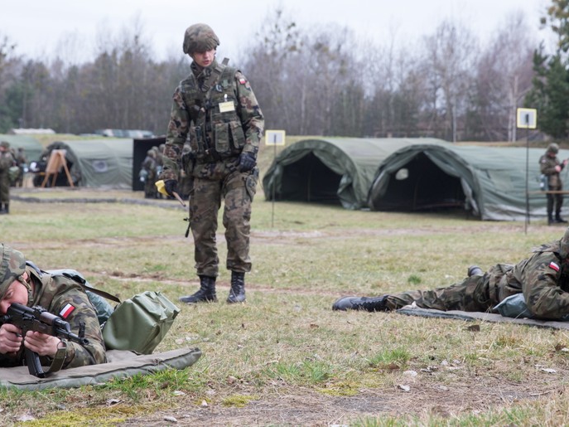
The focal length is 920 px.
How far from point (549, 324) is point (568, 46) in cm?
3528

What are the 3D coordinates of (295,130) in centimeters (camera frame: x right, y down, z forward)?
(73, -565, 6260)

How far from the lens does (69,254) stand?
13.0 meters

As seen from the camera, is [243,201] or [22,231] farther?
[22,231]

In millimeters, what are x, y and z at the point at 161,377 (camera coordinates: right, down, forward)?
(-590, 789, 4410)

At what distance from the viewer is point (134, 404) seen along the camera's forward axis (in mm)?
4128

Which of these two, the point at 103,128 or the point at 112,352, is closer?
the point at 112,352

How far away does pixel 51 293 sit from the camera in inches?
180

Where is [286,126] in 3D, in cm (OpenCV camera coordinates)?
(11, -597, 6300)

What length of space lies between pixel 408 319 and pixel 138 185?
103 feet

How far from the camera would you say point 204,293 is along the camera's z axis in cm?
778

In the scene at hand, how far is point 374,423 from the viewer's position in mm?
3630

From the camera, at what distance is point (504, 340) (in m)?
5.54

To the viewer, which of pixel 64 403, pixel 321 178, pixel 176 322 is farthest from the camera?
pixel 321 178

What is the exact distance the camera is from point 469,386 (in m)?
4.53

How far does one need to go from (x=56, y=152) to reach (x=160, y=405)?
3627 centimetres

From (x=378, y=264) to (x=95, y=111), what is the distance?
65689mm

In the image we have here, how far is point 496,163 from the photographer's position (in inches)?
953

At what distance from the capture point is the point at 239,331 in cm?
621

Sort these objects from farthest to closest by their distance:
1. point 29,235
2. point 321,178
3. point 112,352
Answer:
point 321,178 → point 29,235 → point 112,352

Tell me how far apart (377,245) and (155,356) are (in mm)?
10136

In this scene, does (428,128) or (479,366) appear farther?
(428,128)

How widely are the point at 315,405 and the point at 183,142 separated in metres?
4.05
